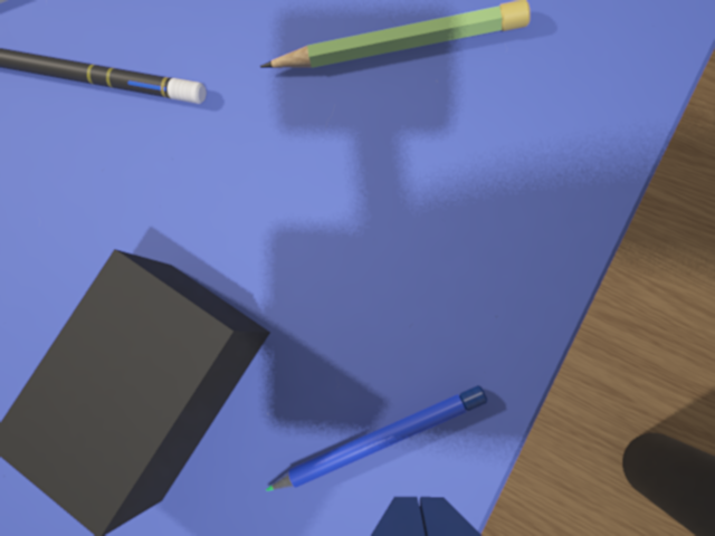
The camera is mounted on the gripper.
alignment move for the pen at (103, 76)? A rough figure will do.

Left 13 centimeters and up 11 centimeters

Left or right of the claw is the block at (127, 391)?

Left

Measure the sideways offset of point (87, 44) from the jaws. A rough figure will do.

Left 14 centimeters

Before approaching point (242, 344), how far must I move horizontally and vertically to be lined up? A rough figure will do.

Left 6 centimeters and up 0 centimeters

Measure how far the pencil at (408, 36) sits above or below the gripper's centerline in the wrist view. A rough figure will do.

Up 12 centimeters

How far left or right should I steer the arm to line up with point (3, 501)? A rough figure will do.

Left 17 centimeters

